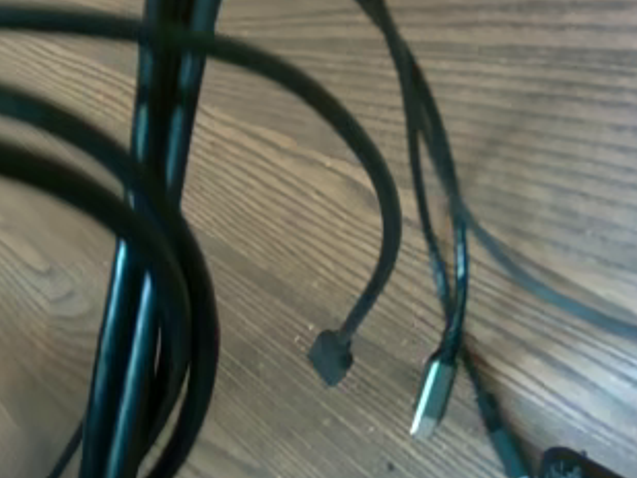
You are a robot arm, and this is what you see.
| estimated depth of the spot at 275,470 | 35 cm |
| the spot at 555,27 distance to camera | 31 cm |
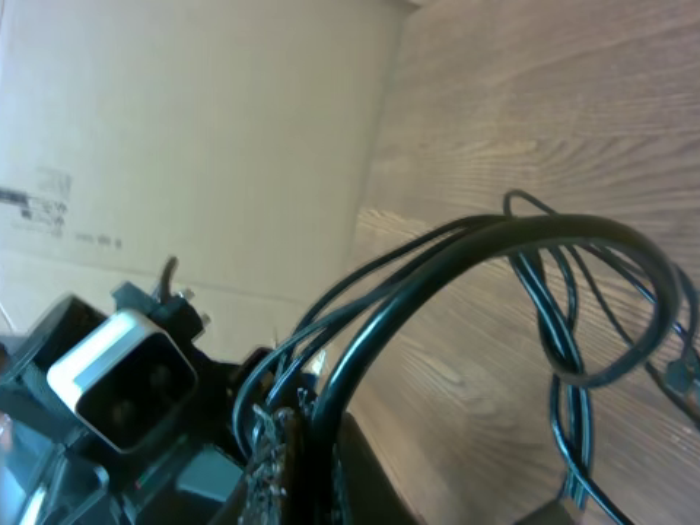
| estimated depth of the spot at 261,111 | 90 cm |
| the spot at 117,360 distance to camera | 17 cm |
